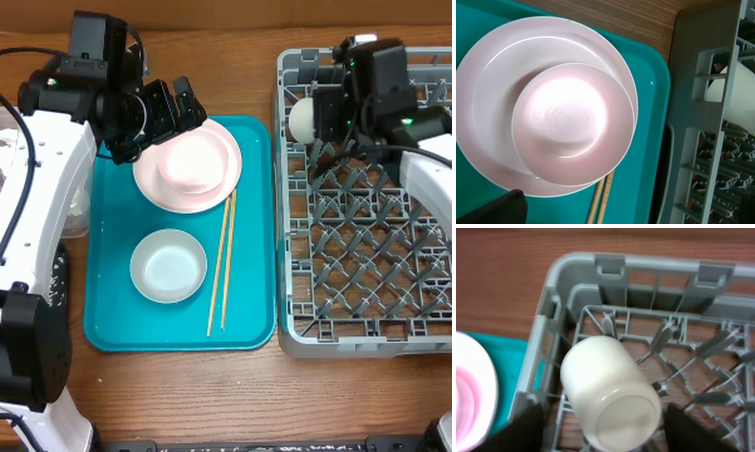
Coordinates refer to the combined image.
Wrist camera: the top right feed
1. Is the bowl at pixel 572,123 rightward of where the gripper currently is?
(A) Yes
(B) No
B
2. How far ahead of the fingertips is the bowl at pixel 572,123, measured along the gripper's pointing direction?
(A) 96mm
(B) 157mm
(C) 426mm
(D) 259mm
B
